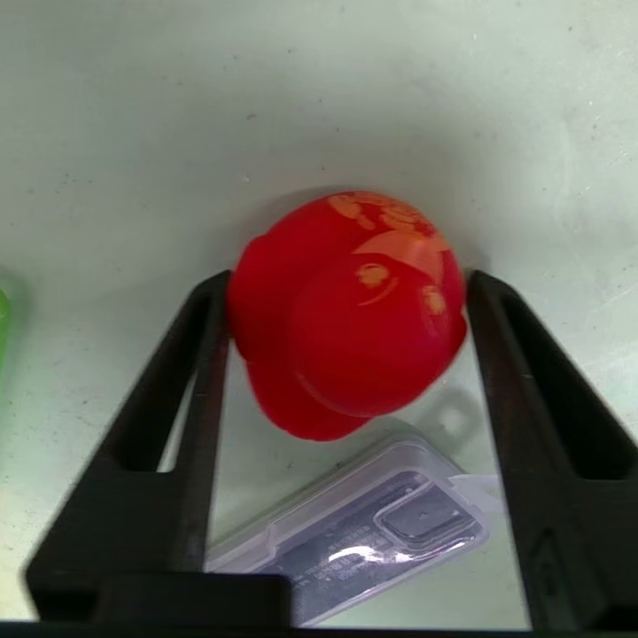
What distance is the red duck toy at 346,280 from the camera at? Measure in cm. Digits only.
10.6
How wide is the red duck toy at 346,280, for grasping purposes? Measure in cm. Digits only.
4.7
